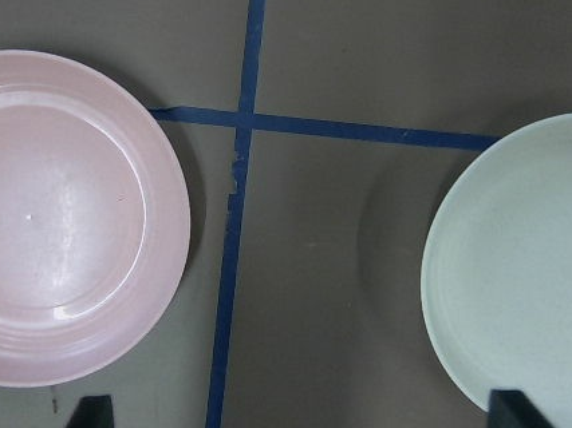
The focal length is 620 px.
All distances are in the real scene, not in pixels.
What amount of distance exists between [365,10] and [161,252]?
0.647 feet

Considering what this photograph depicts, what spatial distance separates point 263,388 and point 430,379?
111 mm

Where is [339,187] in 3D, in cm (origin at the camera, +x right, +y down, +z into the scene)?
(3.4, -1.7, 39.8)

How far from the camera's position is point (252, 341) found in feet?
1.340

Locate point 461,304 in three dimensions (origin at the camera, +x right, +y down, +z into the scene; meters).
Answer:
(0.111, 0.057, 0.405)

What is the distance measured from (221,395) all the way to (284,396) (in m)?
0.041

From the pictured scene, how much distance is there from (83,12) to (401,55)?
198 mm

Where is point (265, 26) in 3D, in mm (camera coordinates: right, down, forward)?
(-12, -117, 380)

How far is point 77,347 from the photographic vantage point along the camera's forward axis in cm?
39.1

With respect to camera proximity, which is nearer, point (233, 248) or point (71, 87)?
point (71, 87)

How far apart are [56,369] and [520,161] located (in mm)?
315

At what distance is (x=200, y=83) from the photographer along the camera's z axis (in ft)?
1.252

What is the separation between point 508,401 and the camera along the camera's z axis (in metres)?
0.144

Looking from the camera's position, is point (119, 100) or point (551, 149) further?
point (551, 149)

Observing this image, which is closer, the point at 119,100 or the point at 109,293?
the point at 119,100

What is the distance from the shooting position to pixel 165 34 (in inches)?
14.78

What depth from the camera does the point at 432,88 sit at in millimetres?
394

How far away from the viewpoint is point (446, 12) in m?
0.388

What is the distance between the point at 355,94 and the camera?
390mm

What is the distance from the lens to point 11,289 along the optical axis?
0.388 m

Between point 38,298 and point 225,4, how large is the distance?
220 mm
